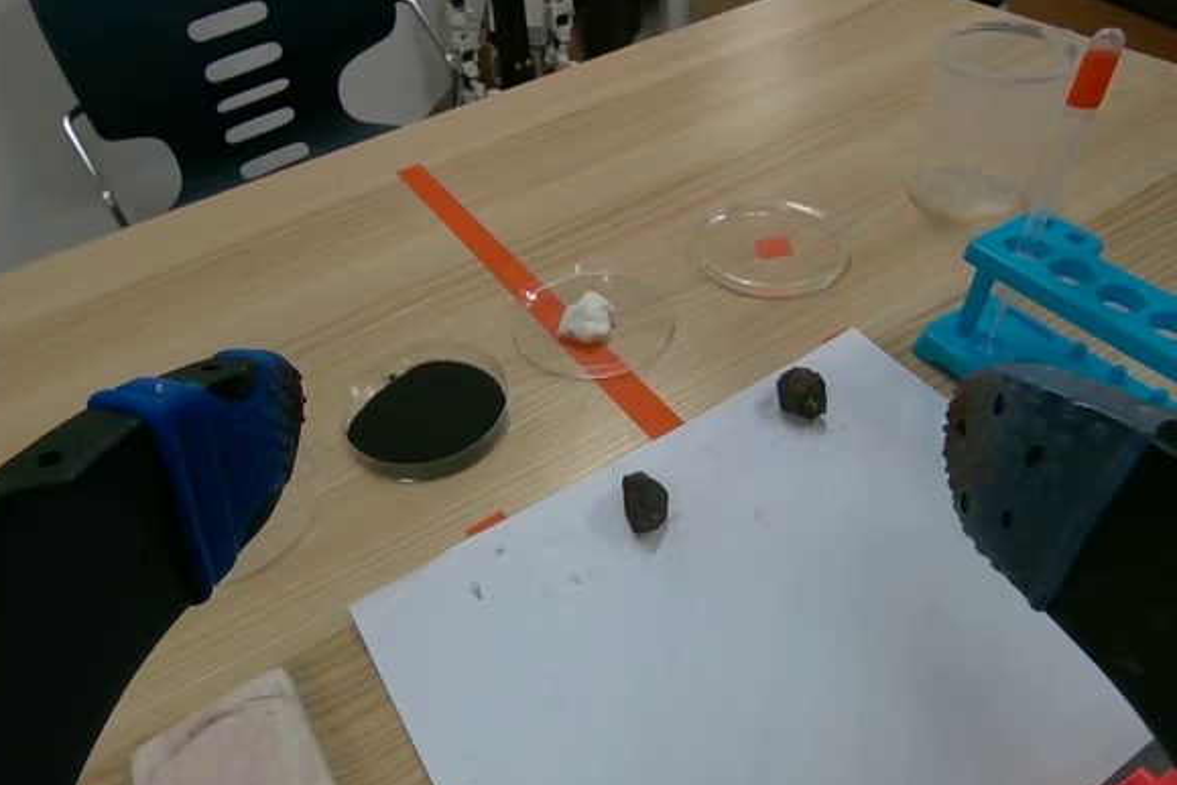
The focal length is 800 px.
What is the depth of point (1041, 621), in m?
0.31
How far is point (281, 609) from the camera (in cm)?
34.9
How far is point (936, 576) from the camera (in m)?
0.33
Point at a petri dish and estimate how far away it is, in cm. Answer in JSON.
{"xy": [781, 249], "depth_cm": 49.4}
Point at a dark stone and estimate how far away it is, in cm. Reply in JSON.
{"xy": [645, 501], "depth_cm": 35.1}
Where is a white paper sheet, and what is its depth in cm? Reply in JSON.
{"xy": [803, 674], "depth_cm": 30.7}
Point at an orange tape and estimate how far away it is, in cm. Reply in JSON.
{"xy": [645, 409], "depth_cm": 41.1}
